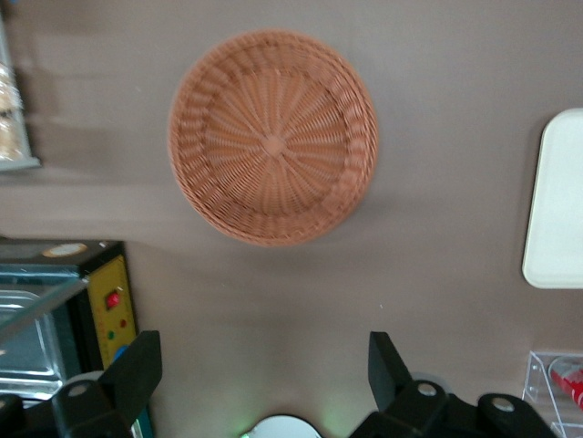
Please tell me how far I should go up or down in the gripper frame to center on the reddish-brown wicker basket at x=271, y=141. Measure in centimetres. Use a full sentence.
The TCP, moving up or down in the tool frame to center on the reddish-brown wicker basket at x=271, y=141, needs to go 11.2 centimeters up.

gripper pushed 82 centimeters where it points... still short of the reddish-brown wicker basket at x=271, y=141? (Y/N)
N

